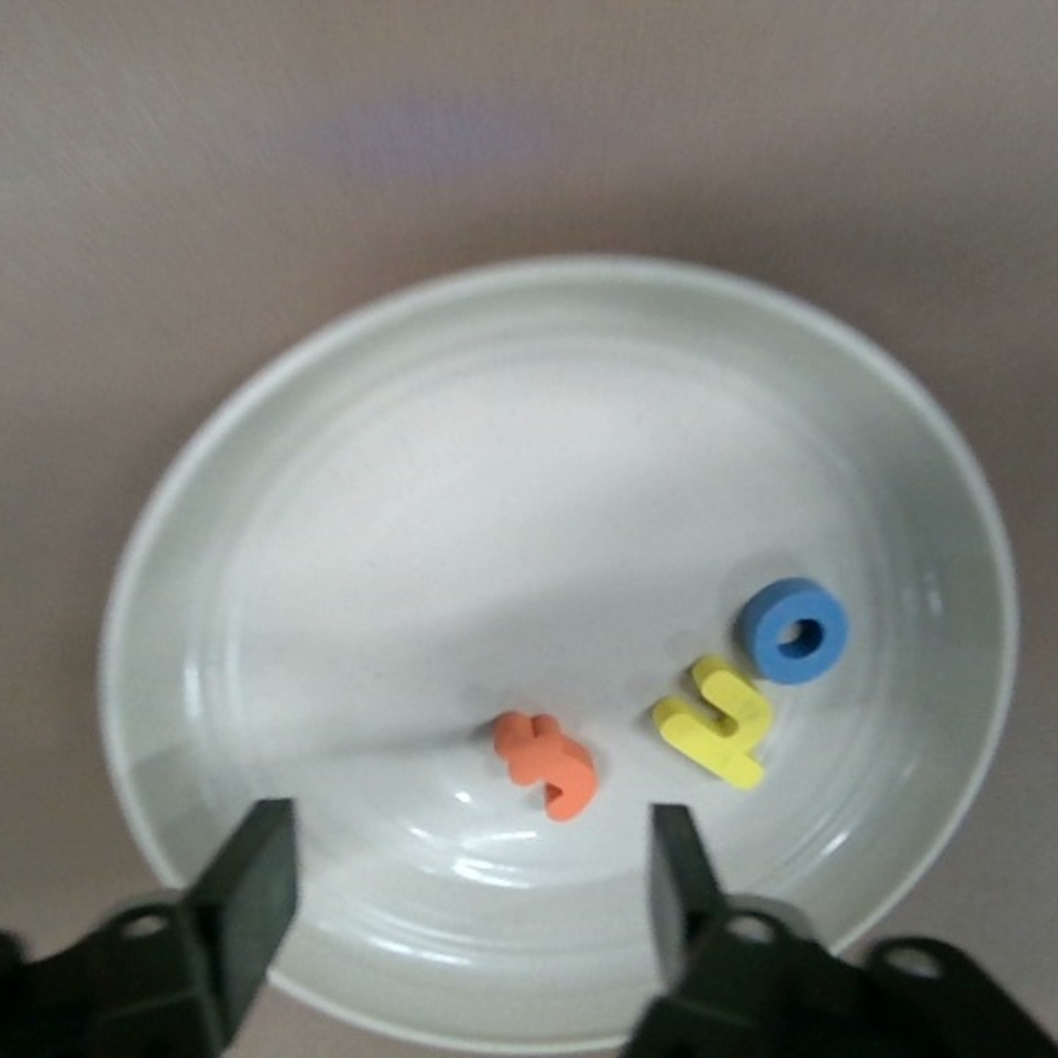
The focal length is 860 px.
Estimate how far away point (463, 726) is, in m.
0.211
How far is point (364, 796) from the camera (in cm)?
21.5
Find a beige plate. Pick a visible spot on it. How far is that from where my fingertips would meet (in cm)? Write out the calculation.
Where the fingertips would meet: pixel (478, 843), depth ≈ 16.4 cm
Beige plate: pixel (486, 488), depth ≈ 18.9 cm
Ahead = object depth − fingertip depth = 18.9 − 16.4 = 2.5 cm
Right of the fingertips ≈ 0.0 cm
Down from the fingertips ≈ -7.0 cm
Distance = √(ahead² + right² + down²) = √(2.5² + 0.0² + (-7.0)²) = 7.4 cm
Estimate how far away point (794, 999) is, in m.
0.102
